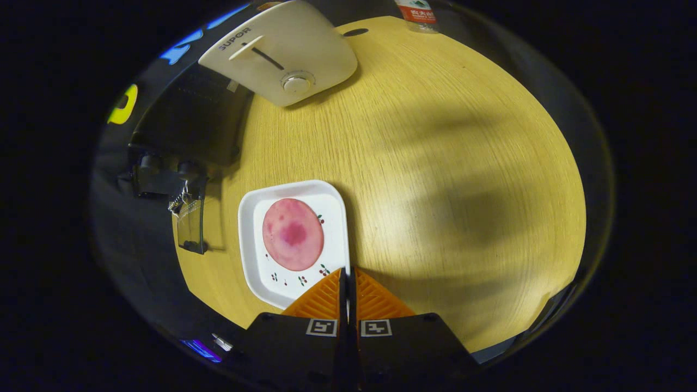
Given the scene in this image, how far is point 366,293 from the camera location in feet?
0.336

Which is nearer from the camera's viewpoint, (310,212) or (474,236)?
(474,236)

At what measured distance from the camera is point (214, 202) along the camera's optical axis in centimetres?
23.9

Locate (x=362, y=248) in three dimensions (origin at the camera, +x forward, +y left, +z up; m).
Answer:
(0.136, -0.007, -0.046)

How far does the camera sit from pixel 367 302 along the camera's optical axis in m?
0.091

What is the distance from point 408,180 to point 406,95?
104 mm

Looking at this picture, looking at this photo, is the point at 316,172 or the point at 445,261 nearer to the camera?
the point at 445,261

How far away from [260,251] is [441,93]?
11.10 inches

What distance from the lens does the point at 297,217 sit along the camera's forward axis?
0.158 meters

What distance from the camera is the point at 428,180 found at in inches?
4.73

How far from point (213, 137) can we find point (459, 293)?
1.171 feet

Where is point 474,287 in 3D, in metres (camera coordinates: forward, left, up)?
(0.095, -0.095, -0.080)

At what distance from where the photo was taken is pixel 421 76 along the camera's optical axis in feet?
0.446

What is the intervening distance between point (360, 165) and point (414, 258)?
0.094 meters

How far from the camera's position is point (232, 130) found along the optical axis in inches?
8.48

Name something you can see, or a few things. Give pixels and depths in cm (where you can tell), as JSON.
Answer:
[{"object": "pale wood-grain counter", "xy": [436, 163], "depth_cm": 11.9}, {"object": "cream-coloured toaster", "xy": [283, 51]}, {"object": "small clear tag", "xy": [190, 226]}, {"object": "round pink slice", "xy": [292, 234], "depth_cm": 15.8}, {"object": "white square plate", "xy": [256, 261], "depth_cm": 17.9}, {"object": "dark appliance", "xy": [185, 122]}]

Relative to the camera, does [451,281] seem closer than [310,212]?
Yes

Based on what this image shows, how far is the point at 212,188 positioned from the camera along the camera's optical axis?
0.251 meters
